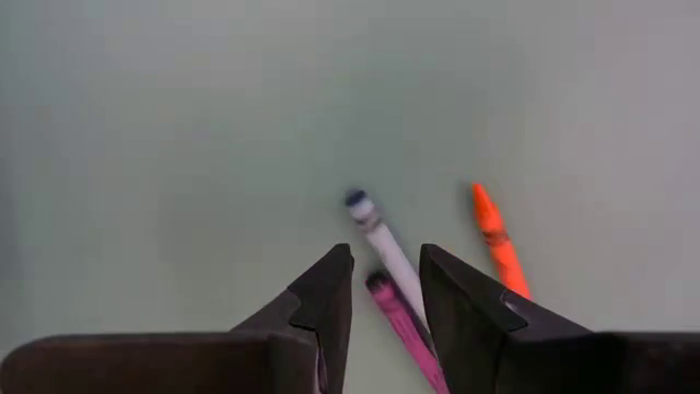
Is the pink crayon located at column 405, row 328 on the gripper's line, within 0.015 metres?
no

